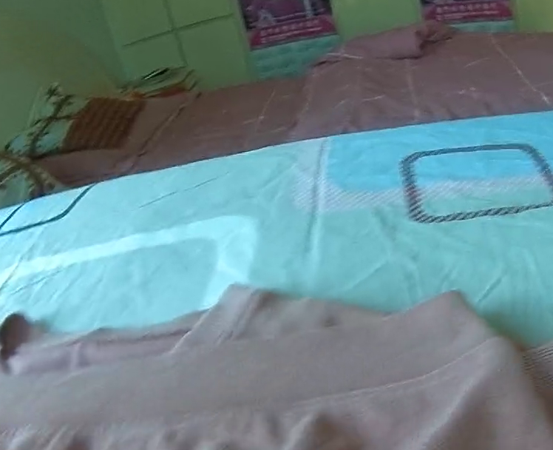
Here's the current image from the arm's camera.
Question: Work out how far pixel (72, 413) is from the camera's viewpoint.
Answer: 25.0 cm.

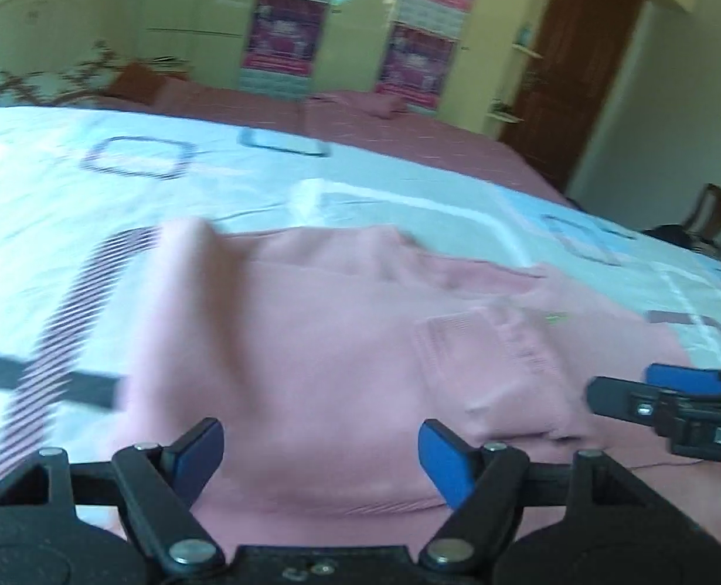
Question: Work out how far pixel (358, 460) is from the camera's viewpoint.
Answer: 19.5 cm.

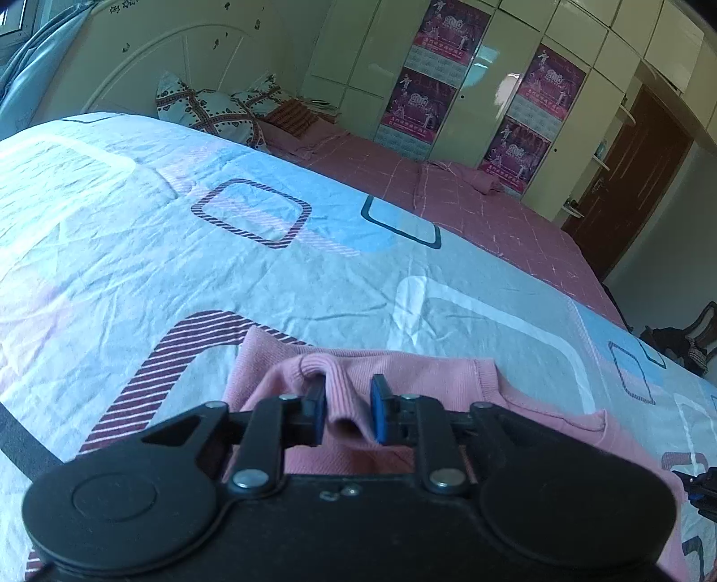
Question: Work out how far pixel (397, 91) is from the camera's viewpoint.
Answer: 188.4 cm.

